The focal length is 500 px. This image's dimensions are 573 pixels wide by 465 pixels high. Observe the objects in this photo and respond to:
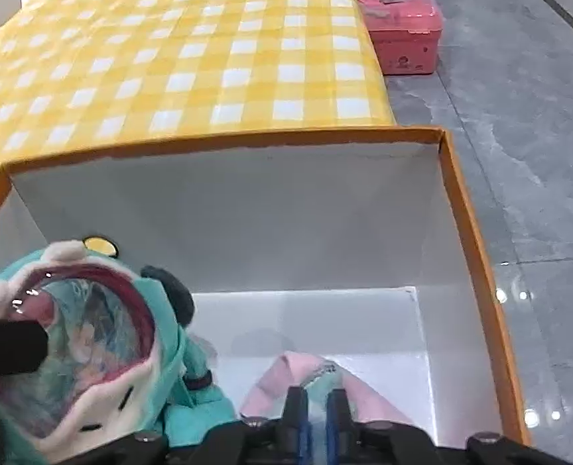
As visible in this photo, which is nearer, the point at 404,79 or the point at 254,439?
the point at 254,439

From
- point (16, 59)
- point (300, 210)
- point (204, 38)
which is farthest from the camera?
point (16, 59)

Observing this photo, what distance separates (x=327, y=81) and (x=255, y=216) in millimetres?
240

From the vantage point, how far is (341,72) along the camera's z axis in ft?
1.441

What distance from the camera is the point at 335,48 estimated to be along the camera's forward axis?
473 mm

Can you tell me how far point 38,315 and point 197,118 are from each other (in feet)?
0.933

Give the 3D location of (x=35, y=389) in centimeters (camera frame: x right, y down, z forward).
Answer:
(-8.4, 5.0, 14.5)

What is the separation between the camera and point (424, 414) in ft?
0.729

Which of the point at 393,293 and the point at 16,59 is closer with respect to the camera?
the point at 393,293

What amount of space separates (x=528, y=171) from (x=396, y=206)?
2.701 ft

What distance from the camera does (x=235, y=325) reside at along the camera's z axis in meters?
0.268

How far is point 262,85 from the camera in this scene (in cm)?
43.5

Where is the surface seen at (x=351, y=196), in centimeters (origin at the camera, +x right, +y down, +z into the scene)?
(2.9, -1.6, 22.1)

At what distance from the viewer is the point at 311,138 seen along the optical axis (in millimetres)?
200

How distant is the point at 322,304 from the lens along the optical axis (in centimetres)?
27.1

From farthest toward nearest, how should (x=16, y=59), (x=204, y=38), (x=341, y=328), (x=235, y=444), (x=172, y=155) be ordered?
(x=16, y=59)
(x=204, y=38)
(x=341, y=328)
(x=172, y=155)
(x=235, y=444)

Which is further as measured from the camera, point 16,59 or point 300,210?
point 16,59

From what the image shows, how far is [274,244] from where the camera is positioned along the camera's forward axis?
0.249 meters

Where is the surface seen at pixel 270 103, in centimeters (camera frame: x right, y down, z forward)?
(-1.4, -11.0, 41.4)

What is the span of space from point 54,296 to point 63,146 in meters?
0.296

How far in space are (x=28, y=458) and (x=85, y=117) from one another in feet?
1.196

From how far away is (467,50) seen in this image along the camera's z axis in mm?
1265

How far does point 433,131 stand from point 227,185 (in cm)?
9.1
